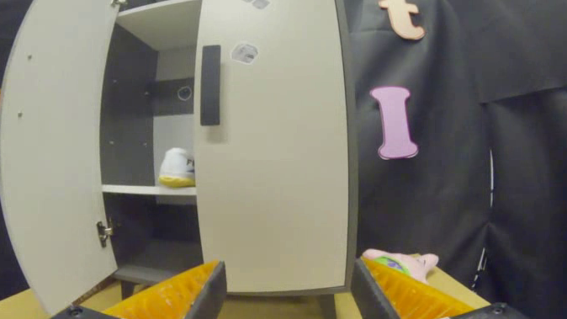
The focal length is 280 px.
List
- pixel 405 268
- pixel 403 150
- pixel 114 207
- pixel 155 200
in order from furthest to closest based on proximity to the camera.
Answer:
pixel 403 150 > pixel 155 200 > pixel 405 268 > pixel 114 207

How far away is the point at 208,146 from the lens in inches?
16.59

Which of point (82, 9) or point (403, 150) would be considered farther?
point (403, 150)

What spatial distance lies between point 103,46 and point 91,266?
50.8 cm

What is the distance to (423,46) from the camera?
0.915 m

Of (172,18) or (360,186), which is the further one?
(360,186)

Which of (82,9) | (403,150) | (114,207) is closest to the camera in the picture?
(82,9)

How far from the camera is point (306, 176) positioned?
43.0 cm

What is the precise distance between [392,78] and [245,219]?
2.714 feet

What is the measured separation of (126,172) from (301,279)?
0.479 meters

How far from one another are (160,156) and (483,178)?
1.210 metres

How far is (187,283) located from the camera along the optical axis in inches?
4.61

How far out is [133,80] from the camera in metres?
0.594

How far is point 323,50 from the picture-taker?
423mm

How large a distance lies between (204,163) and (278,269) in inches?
9.45

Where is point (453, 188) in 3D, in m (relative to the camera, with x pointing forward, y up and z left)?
(0.914, -0.129, -0.675)

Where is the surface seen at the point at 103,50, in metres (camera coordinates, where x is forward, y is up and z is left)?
(0.436, 0.267, 0.387)

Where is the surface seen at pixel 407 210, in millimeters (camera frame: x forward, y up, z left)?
(925, -216, -469)

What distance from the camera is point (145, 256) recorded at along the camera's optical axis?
0.523 meters

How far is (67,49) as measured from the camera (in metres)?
0.325

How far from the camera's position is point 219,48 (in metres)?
0.385

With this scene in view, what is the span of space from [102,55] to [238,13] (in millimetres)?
311

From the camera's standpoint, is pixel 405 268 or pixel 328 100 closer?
pixel 328 100
